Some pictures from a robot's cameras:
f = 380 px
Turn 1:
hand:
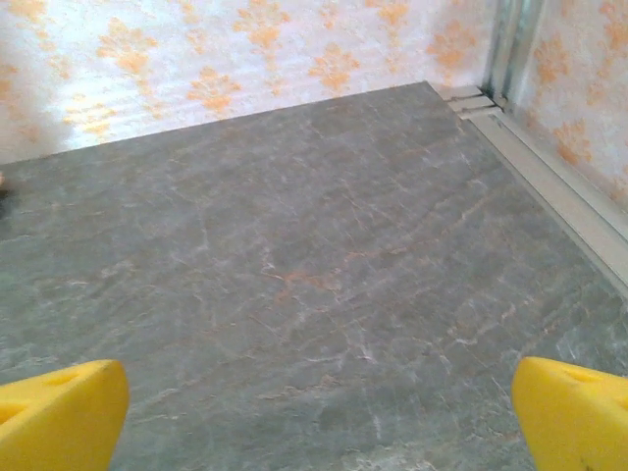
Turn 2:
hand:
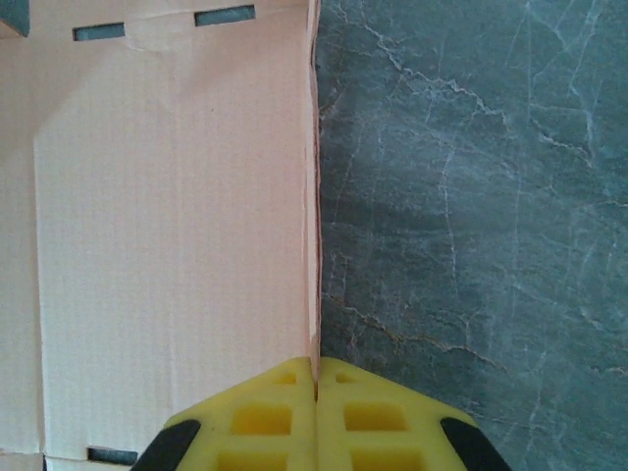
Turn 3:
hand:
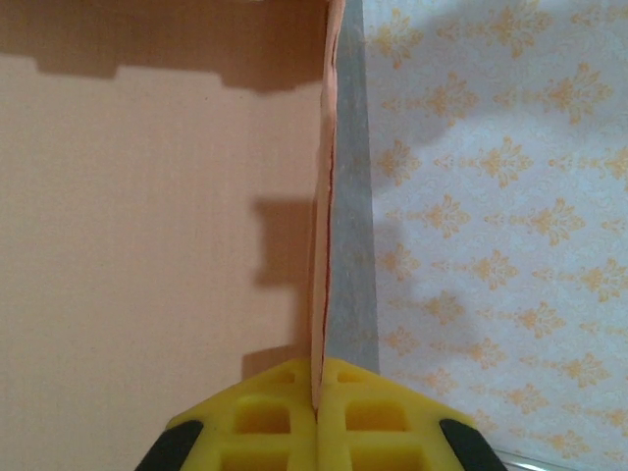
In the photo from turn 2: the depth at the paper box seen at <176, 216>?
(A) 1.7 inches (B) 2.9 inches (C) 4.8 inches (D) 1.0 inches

C

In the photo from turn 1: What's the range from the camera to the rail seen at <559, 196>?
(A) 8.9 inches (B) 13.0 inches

B

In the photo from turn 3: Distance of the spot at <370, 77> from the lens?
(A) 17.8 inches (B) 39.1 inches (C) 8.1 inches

A

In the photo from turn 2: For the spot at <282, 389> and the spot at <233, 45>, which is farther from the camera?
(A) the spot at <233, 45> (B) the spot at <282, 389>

A

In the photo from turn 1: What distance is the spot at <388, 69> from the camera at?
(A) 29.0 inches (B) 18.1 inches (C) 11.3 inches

B

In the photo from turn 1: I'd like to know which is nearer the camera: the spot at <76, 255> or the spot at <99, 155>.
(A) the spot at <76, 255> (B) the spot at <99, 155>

A

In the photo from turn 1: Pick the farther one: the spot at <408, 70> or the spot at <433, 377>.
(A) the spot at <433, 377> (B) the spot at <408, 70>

B

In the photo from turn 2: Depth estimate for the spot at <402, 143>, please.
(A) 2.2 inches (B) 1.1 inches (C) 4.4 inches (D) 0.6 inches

C

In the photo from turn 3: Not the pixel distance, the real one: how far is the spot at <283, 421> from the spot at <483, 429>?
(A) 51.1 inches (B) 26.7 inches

B

